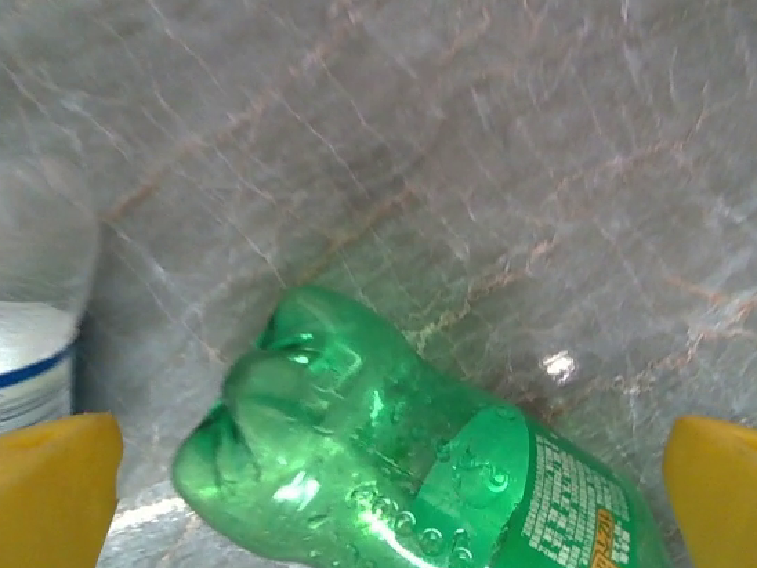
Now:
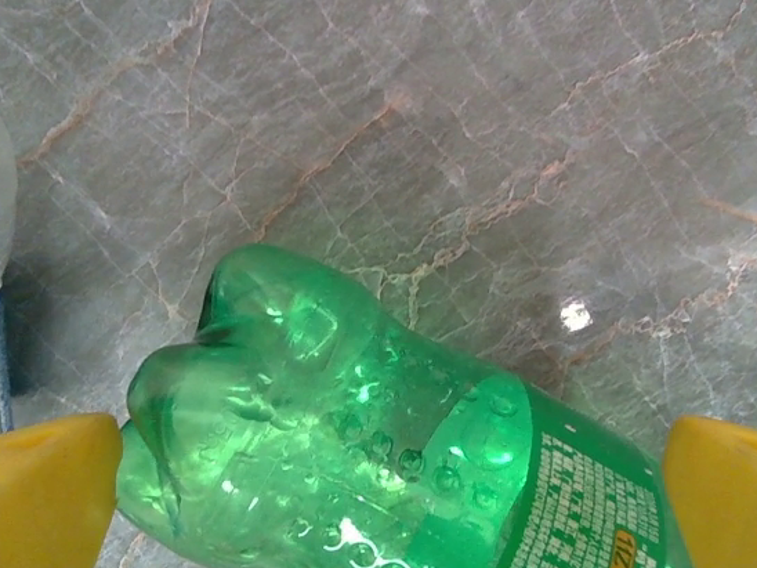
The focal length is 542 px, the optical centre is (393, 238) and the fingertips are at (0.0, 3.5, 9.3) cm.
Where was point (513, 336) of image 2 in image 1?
[504, 388]
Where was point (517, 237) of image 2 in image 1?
[510, 303]
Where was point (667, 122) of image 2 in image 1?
[638, 213]
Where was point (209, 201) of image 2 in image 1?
[251, 262]
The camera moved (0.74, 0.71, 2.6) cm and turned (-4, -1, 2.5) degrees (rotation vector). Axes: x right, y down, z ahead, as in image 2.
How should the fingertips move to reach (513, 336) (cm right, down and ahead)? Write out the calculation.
Match in image 1: (504, 388)
Lens distortion: small
Without the rotation = (504, 388) rotated by (4, 1, -2.5) degrees = (518, 343)
Shift in y = 343 - 336 = 7 px, too small to triangulate
Depth: about 14.4 cm
Right of the camera = (x - centre x) * depth / focal length = (513 - 393) * 14.4 / 542 = 3.2 cm
Down from the camera = (y - centre y) * depth / focal length = (336 - 238) * 14.4 / 542 = 2.6 cm
From the fingertips = (right, down, depth) - fingertips = (3.2, 2.6, 14.4) - (0.0, 3.5, 9.3) = (3.2, -0.9, 5.1) cm
If I closed now, would that point be between the fingertips? no
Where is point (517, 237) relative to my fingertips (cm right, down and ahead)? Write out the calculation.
Match in image 1: (510, 303)
Lens distortion: small
Without the rotation = (510, 303) rotated by (4, 1, -2.5) degrees = (521, 260)
Shift in y = 260 - 237 = 23 px
Pixels from centre = 260 - 238 = 22 px
Depth = (focal length * move down - pixels from centre * move ahead) / shift = (542 * 0.71 - 22 * 2.6) / 23 = (384.82 - 57.2) / 23 = 327.62 / 23 = 14.2 cm
Right of the camera = (x - centre x) * depth / focal length = (517 - 393) * 14.2 / 542 = 3.2 cm
Down from the camera = (y - centre y) * depth / focal length = (237 - 238) * 14.2 / 542 = 0.0 cm
From the fingertips = (right, down, depth) - fingertips = (3.2, 0.0, 14.2) - (0.0, 3.5, 9.3) = (3.2, -3.5, 4.9) cm
If I closed now, would that point be between the fingertips? no
